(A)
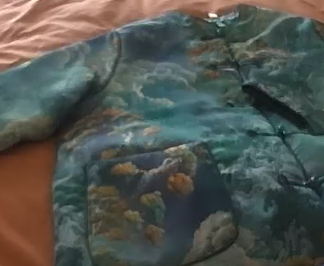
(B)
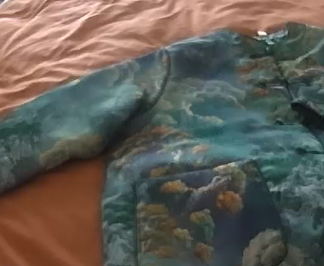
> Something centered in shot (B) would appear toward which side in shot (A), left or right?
Left
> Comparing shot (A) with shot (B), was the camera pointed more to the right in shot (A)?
Yes
